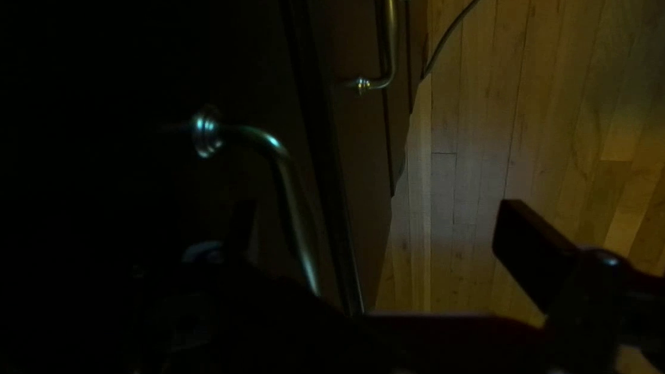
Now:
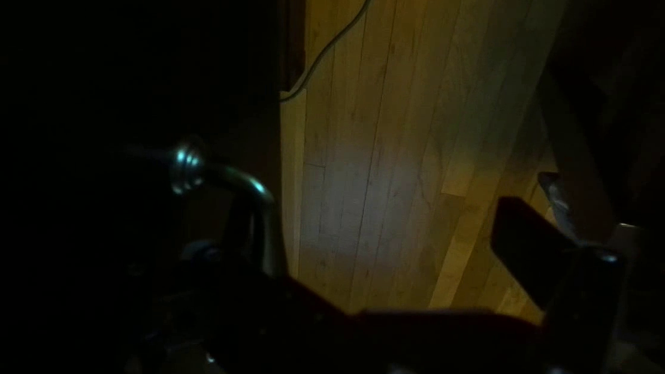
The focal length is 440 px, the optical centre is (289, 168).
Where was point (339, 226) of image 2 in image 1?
[476, 214]
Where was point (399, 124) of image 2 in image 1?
[545, 93]
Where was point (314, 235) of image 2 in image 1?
[447, 227]
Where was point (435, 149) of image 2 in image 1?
[591, 113]
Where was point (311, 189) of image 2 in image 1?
[441, 179]
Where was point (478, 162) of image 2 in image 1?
[647, 119]
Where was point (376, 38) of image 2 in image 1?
[512, 3]
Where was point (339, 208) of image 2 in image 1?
[475, 194]
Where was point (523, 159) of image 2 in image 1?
out of view
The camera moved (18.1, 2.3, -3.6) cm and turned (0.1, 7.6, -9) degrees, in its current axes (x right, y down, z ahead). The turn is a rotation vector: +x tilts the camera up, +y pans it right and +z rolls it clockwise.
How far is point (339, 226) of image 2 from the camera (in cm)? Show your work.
Match in image 1: (476, 214)
Lens distortion: small
With the camera's turn undone = (476, 214) rotated by (-0.1, -7.6, 9) degrees = (402, 236)
Parallax in x = 402 - 339 = 63 px
Pixels from centre = 402 - 289 = 113 px
Depth = (focal length * move right - pixels from centre * move ahead) / parallax = (440 * 18.1 - 113 * (-3.6)) / 63 = (7964 - (-406.8)) / 63 = 8370.8 / 63 = 132.9 cm
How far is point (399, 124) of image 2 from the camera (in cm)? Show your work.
Match in image 1: (545, 93)
Lens distortion: small
With the camera's turn undone = (545, 93) rotated by (-0.1, -7.6, 9) degrees = (480, 133)
Parallax in x = 480 - 399 = 81 px
Pixels from centre = 480 - 289 = 191 px
Depth = (focal length * move right - pixels from centre * move ahead) / parallax = (440 * 18.1 - 191 * (-3.6)) / 81 = (7964 - (-687.6)) / 81 = 8651.6 / 81 = 106.8 cm
